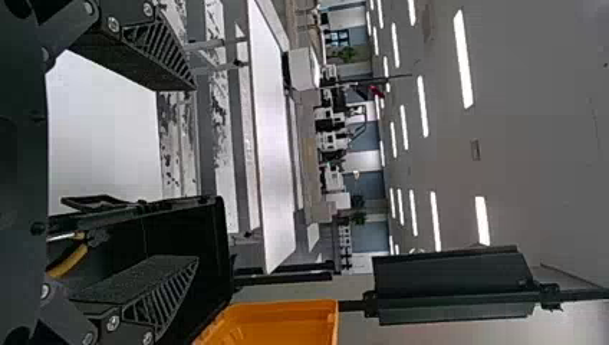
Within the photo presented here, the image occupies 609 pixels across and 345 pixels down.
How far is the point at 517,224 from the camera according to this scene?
307.5 cm

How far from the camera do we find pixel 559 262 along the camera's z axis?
8.196 feet

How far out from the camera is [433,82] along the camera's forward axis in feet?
17.963

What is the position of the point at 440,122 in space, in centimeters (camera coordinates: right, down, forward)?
(220.2, -81.3, 524.1)

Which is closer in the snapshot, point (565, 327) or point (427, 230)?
point (565, 327)

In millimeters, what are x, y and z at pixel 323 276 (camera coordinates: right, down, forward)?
(103, 749, 2211)

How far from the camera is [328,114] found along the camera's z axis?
28.213ft

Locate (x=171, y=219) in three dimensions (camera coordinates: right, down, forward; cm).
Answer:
(-22.9, 8.0, 51.6)

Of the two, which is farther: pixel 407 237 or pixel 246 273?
pixel 407 237

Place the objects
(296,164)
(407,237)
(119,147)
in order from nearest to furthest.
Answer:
(119,147)
(296,164)
(407,237)

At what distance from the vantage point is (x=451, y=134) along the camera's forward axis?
15.635ft

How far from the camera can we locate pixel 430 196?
618.7cm

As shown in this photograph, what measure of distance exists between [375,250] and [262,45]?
9.511 meters

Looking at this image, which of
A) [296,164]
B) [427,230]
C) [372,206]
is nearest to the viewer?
[296,164]

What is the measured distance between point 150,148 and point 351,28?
948.8 cm

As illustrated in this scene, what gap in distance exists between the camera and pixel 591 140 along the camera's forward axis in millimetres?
2085

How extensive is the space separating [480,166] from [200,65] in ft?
11.098

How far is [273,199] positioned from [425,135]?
544.0 centimetres

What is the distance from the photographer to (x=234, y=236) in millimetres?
1643

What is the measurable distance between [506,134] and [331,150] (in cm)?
597.5

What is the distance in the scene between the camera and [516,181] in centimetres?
305.6

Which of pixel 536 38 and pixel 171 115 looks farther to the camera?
pixel 536 38

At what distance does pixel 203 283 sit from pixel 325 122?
832.3 centimetres
